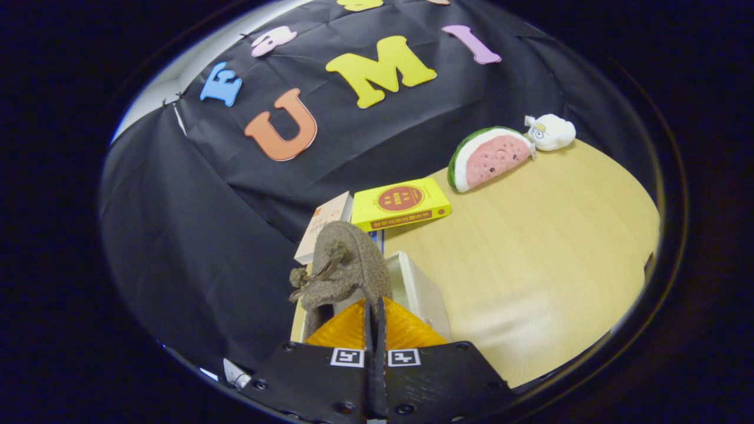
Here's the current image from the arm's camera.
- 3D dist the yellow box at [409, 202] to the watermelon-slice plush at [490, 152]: 28.7 cm
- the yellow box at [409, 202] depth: 50.0 cm
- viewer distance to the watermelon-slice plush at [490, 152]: 43.7 cm
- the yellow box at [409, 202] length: 25.8 cm
